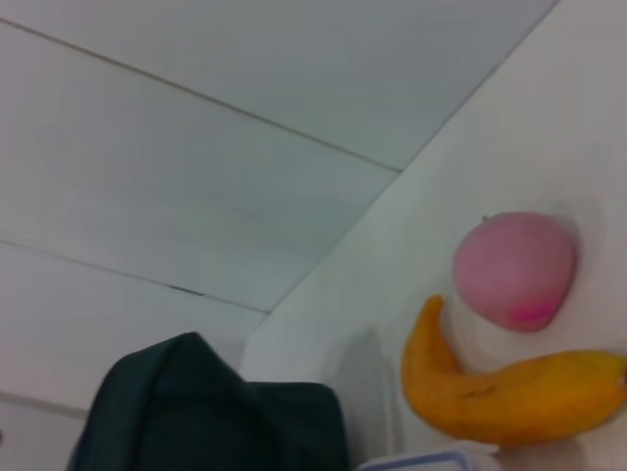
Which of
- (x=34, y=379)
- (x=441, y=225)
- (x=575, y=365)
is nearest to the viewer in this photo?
(x=575, y=365)

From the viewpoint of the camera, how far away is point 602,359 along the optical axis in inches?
10.33

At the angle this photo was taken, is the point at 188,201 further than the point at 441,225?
Yes

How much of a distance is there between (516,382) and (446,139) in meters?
0.28

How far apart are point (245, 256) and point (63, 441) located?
90.2cm

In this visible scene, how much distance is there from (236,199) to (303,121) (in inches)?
5.32

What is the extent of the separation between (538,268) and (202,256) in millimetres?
488

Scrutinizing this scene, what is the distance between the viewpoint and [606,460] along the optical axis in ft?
0.85

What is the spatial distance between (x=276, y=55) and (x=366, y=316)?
0.793 feet

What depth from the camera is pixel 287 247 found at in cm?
71.1

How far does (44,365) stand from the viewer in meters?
1.08

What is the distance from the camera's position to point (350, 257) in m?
0.65

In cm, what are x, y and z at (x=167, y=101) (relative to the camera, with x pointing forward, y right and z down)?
(52.2, -12.5, -11.5)

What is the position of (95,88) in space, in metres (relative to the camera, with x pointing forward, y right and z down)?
(0.513, -0.183, -0.124)

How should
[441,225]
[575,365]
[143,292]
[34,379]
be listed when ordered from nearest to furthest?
[575,365] → [441,225] → [143,292] → [34,379]

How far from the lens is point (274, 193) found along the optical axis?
2.051 ft

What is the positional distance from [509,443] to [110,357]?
844 millimetres

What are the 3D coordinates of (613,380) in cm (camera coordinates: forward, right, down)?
(25.3, 12.6, 6.1)

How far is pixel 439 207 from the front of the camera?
0.49 meters

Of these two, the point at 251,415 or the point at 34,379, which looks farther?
the point at 34,379

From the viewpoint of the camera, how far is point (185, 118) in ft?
1.77

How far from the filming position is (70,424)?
1372 mm
